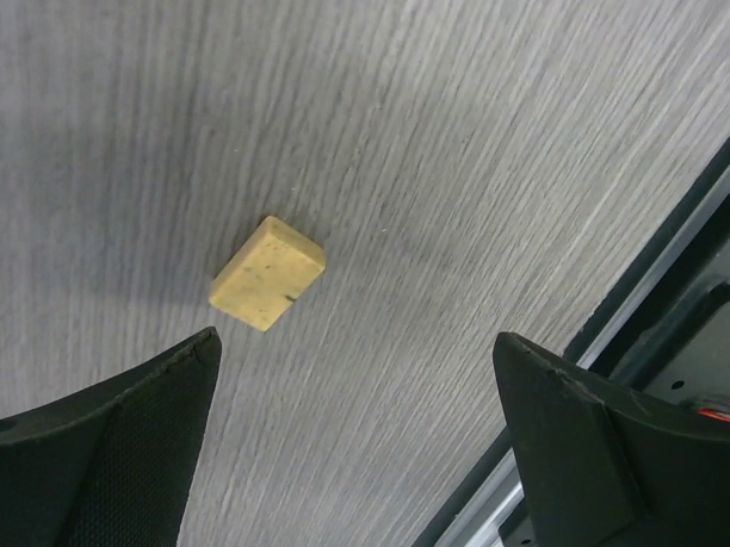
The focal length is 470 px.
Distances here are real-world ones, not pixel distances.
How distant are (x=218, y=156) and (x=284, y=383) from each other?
9.6cm

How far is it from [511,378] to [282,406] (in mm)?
105

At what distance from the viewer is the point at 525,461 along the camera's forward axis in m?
0.12

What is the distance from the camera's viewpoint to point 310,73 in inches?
4.92

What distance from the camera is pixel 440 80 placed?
5.13 inches

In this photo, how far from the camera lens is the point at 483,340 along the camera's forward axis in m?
0.19

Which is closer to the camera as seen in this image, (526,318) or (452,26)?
(452,26)

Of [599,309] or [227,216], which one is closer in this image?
[227,216]

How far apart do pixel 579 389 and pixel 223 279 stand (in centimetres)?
10.4

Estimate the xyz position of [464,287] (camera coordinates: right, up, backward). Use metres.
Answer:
(0.037, -0.005, -0.174)

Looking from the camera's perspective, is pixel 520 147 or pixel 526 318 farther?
pixel 526 318

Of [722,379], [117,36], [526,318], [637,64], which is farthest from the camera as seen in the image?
[722,379]

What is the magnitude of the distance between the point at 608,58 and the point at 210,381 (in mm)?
148

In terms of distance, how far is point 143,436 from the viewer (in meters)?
0.09

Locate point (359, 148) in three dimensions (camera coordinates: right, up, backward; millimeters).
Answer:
(-2, 37, -138)

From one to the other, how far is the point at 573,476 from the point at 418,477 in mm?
165

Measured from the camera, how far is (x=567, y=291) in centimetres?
18.2

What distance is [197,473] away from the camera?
0.704ft

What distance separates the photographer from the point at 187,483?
118 millimetres

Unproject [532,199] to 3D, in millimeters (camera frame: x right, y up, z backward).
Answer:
(56, 25, -156)

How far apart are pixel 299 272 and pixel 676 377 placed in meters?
0.19

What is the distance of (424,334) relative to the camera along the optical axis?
185 millimetres

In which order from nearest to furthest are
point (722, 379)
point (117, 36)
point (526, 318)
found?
point (117, 36) → point (526, 318) → point (722, 379)
